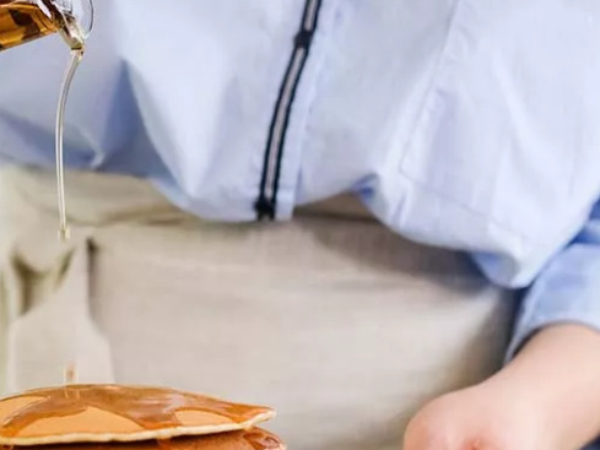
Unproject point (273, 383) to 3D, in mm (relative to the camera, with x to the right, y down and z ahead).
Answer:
(-24, 143, 1254)

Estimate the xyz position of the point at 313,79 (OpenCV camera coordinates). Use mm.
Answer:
(11, -124, 1194)

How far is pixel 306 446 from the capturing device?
1.25 m

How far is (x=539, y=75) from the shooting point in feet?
4.13

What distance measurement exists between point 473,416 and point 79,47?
1.28ft

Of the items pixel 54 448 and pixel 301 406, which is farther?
pixel 301 406

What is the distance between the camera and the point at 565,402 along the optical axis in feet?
3.71

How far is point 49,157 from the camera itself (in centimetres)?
125

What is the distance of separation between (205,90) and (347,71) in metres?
0.13

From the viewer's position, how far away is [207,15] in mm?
1177

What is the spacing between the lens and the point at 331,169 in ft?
3.93

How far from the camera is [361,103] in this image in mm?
1202

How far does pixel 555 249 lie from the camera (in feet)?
4.24

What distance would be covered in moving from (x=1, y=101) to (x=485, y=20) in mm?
423

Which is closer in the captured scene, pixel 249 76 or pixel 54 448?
pixel 54 448

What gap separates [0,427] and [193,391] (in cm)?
56

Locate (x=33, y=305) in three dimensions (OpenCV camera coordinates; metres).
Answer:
(-0.26, 0.08, 1.35)

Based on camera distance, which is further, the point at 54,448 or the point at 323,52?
the point at 323,52

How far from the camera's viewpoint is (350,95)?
1208 mm

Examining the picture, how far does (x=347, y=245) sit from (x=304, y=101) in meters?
0.16

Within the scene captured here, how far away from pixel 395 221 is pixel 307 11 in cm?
20
